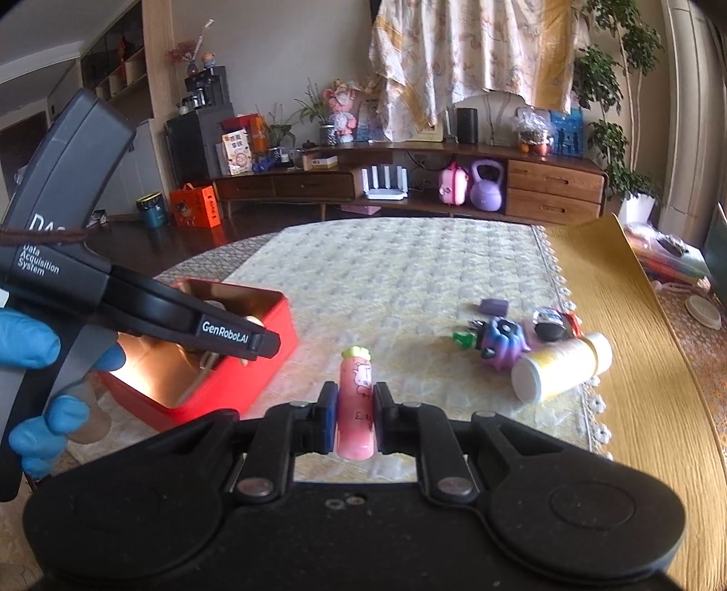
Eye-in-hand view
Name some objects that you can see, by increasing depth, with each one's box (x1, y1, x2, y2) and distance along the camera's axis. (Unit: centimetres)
1. white plastic bottle: [511, 333, 613, 403]; 25.4 cm
2. purple octopus toy: [475, 317, 530, 371]; 29.2 cm
3. red box: [100, 279, 297, 431]; 34.3 cm
4. green toy: [452, 332, 477, 350]; 35.1 cm
5. purple block: [478, 299, 509, 317]; 38.8 cm
6. wooden tv cabinet: [214, 142, 607, 224]; 135.0 cm
7. purple kettlebell: [470, 159, 504, 212]; 154.2 cm
8. black speaker: [456, 108, 478, 145]; 156.7 cm
9. pink toy backpack: [439, 162, 469, 205]; 158.8 cm
10. white router: [361, 165, 408, 200]; 192.5 cm
11. red box: [221, 114, 256, 133]; 211.0 cm
12. orange box: [169, 183, 221, 228]; 226.0 cm

